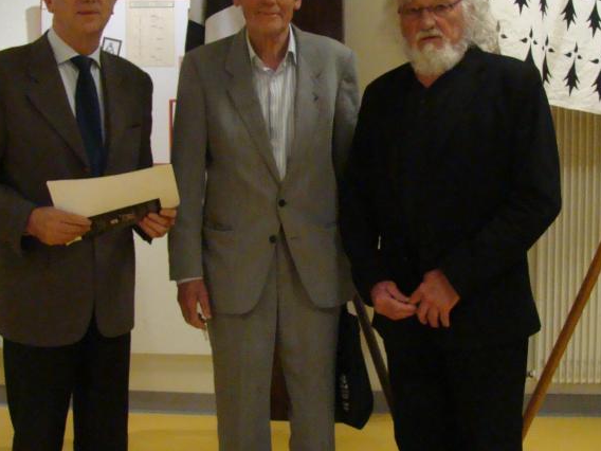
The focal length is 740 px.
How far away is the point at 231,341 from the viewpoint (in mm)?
2160

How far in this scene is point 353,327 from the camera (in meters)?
2.24

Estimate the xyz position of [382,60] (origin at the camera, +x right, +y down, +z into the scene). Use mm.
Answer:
(370, -741, 3298)

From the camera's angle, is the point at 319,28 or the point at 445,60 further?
the point at 319,28

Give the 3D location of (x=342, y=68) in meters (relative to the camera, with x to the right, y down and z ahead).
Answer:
(0.12, -0.47, 2.18)

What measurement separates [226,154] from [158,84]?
157 cm

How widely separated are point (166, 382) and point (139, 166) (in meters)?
1.88

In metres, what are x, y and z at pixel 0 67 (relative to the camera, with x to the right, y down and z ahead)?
(-0.76, -0.40, 1.94)

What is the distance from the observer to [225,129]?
207 centimetres

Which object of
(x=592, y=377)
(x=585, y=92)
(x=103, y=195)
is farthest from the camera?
(x=592, y=377)

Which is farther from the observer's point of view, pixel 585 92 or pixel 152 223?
pixel 585 92

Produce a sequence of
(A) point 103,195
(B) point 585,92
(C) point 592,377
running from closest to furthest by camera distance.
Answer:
1. (A) point 103,195
2. (B) point 585,92
3. (C) point 592,377

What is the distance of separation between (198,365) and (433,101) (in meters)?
2.23

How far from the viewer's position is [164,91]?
351cm

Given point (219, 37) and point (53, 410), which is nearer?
point (53, 410)

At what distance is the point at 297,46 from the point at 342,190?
437 mm

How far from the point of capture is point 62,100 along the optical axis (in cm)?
194

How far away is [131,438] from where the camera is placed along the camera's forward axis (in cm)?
336

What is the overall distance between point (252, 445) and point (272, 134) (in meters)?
0.90

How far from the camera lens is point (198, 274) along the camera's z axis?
2.10 metres

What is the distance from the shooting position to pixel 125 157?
80.0 inches

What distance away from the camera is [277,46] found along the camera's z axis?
210cm

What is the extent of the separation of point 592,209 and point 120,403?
7.05 feet
